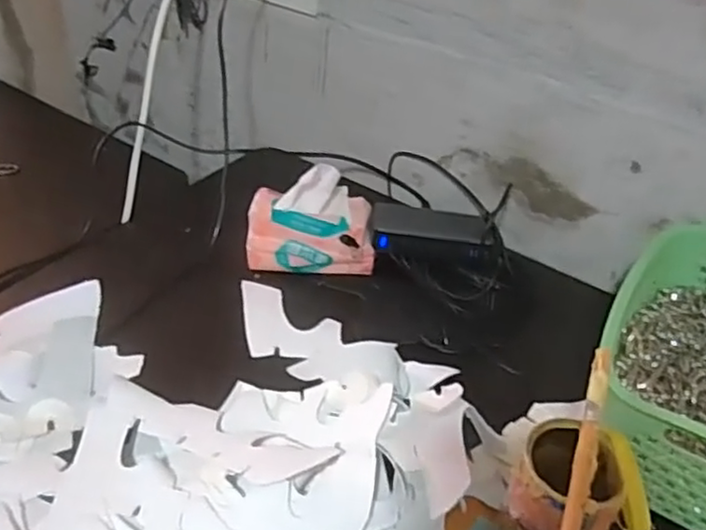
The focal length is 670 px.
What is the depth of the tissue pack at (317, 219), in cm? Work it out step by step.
Endpoints: (247, 219), (369, 219)
Real size ≈ 13.2 cm
Size in the image = 369 - 247 = 122 px
Distance from the camera = focal length · real size / size in the image = 670 · 13.2 / 122 = 72.5 cm
